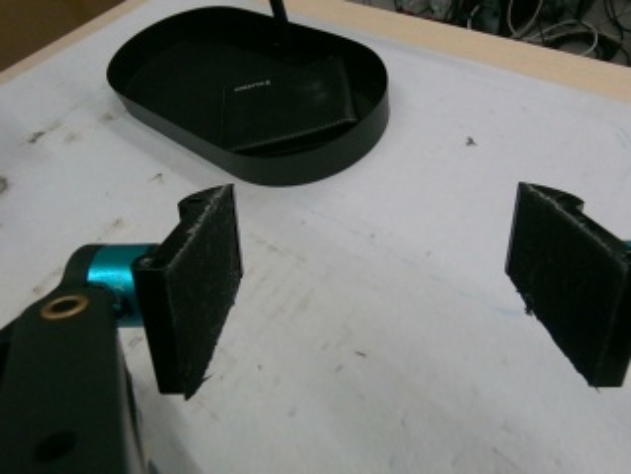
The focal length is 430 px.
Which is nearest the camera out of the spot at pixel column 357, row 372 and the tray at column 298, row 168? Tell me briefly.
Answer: The spot at pixel column 357, row 372.
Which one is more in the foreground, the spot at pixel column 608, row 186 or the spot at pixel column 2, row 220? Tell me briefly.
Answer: Pretty sure it's the spot at pixel column 608, row 186.
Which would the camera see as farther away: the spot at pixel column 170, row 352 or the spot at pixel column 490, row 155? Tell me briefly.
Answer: The spot at pixel column 490, row 155 is further away.
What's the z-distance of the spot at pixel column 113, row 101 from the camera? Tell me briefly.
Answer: About 0.440 m.
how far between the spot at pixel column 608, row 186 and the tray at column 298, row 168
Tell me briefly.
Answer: Around 0.202 m.
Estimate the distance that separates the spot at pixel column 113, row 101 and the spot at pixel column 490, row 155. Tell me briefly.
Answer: It comes to 0.364 m.
